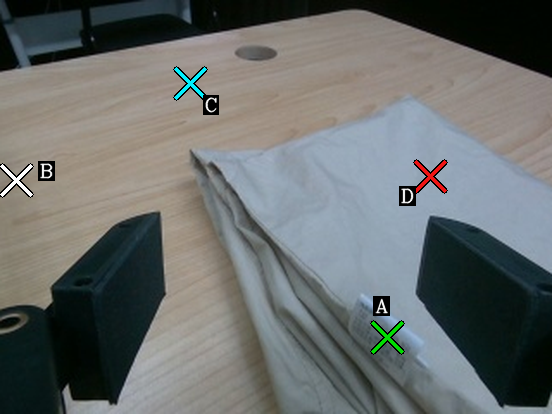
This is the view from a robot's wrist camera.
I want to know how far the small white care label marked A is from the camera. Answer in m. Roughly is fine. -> 0.13 m
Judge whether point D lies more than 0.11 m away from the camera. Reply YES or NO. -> YES
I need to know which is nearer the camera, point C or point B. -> point B
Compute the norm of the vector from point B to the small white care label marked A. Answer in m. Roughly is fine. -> 0.26 m
